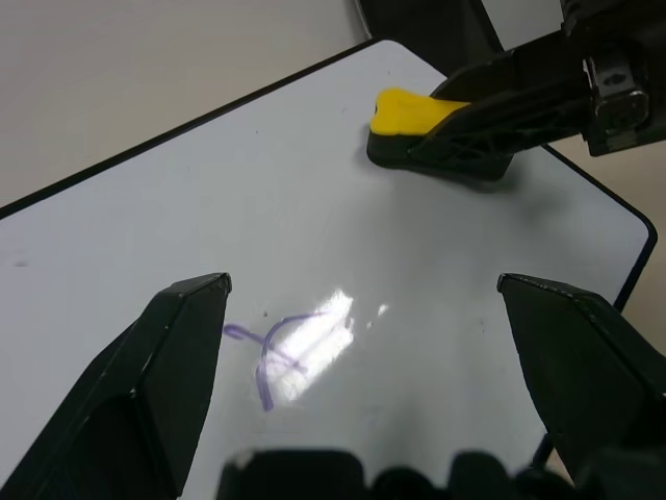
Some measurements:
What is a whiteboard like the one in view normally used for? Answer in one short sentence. It is used for writing or drawing with markers that can be wiped off.
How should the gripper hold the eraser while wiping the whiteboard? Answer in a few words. Firmly, with its wiping side flat
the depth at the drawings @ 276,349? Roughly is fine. Approx. 14 cm
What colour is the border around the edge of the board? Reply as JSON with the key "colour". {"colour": "black"}
